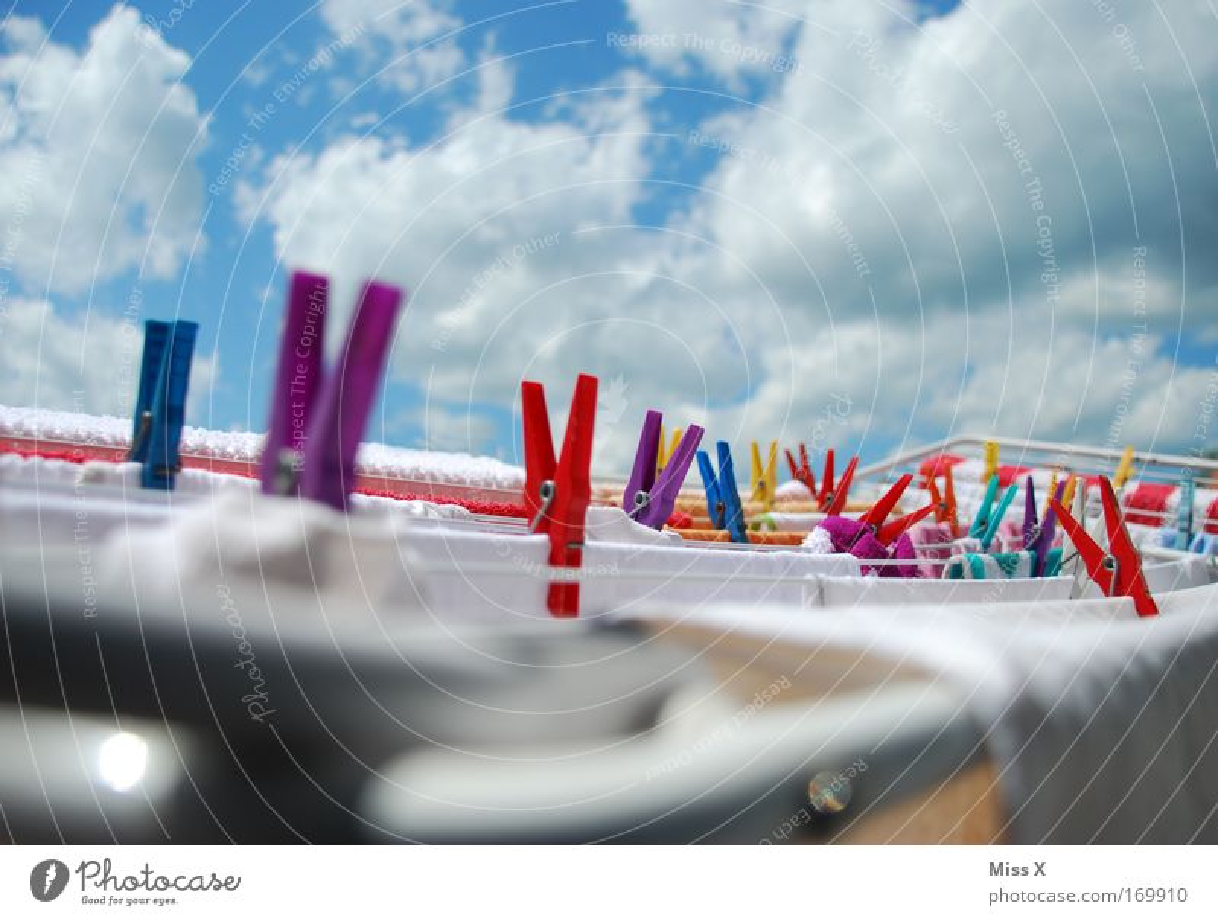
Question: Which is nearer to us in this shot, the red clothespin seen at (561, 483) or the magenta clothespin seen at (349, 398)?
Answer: Comparing how far the red clothespin seen at (561, 483) and the magenta clothespin seen at (349, 398) are from the camera, the nearer is the magenta clothespin.

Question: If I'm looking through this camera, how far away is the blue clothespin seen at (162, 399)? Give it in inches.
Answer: The distance from the camera to the blue clothespin seen at (162, 399) is 13.2 inches.

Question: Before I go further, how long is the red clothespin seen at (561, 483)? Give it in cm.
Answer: The estimate for the length of the red clothespin seen at (561, 483) is 7.8 centimeters.

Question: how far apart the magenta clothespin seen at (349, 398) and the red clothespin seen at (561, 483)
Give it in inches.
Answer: Measured in 3D, the distance from the magenta clothespin seen at (349, 398) to the red clothespin seen at (561, 483) is 3.3 inches.

